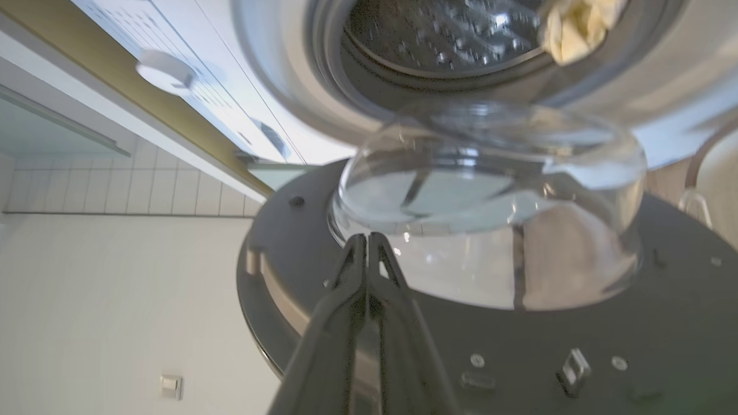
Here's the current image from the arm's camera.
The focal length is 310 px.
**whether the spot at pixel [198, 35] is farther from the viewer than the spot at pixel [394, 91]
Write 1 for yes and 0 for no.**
0

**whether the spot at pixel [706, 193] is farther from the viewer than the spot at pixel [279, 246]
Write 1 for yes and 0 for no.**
1

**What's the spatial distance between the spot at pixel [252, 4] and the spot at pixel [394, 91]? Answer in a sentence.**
The estimated distance from the spot at pixel [394, 91] to the spot at pixel [252, 4] is 0.200 meters.

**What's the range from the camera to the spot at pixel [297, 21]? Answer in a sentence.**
The spot at pixel [297, 21] has a depth from the camera of 0.279 meters.

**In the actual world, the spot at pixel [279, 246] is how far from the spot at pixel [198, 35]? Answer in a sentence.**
The direct distance between the spot at pixel [279, 246] and the spot at pixel [198, 35] works out to 0.224 meters.

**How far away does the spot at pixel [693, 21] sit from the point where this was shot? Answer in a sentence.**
The picture puts the spot at pixel [693, 21] at a depth of 0.245 meters.

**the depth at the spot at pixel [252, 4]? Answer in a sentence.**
The spot at pixel [252, 4] sits 0.257 meters from the camera.

